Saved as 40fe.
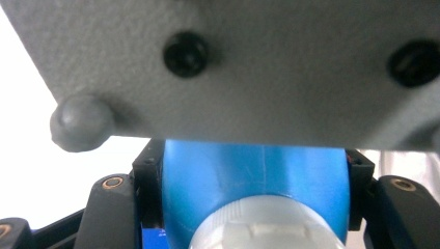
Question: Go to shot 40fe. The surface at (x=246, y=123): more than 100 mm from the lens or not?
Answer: no

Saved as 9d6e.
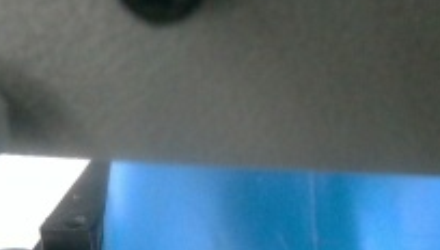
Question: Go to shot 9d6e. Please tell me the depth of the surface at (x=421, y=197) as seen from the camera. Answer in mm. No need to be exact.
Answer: 65

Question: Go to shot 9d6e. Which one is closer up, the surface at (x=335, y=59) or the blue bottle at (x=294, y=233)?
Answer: surface at (x=335, y=59)

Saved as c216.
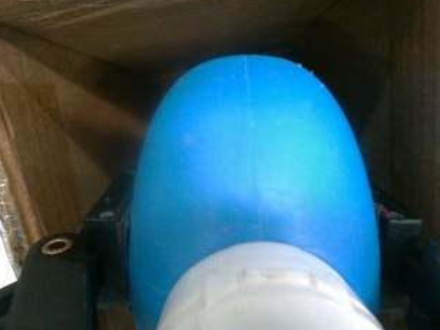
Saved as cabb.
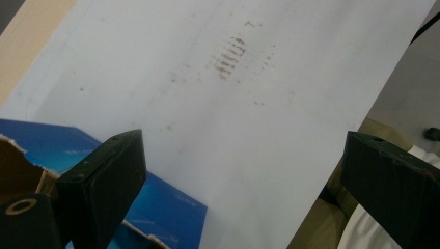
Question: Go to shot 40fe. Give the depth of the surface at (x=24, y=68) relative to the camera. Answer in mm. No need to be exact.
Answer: 265

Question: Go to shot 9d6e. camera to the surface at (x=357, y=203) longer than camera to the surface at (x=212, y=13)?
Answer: yes

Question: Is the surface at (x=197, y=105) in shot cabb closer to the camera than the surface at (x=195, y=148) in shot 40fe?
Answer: no

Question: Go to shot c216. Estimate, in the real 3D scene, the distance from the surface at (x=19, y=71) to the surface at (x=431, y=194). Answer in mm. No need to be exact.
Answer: 95

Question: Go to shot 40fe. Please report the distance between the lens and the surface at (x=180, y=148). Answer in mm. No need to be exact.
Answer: 72

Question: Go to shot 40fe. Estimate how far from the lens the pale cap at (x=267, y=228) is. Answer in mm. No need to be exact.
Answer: 53

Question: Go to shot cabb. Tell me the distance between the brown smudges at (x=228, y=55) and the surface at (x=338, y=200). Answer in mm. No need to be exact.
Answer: 388

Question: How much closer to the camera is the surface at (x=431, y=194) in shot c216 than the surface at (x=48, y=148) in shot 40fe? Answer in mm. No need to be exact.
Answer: 216

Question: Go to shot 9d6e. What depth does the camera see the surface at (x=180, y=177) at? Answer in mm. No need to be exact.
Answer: 66

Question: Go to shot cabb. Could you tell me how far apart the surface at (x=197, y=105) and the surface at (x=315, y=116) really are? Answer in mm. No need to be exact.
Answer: 189

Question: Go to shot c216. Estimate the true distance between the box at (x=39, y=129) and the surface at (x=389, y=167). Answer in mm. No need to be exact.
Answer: 88

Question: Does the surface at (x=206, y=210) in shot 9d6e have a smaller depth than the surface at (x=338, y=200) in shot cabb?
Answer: yes

